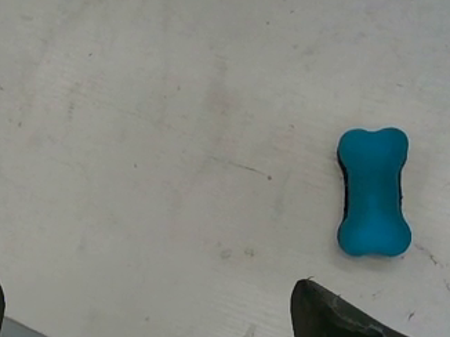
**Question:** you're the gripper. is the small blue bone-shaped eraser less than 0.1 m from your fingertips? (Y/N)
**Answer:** N

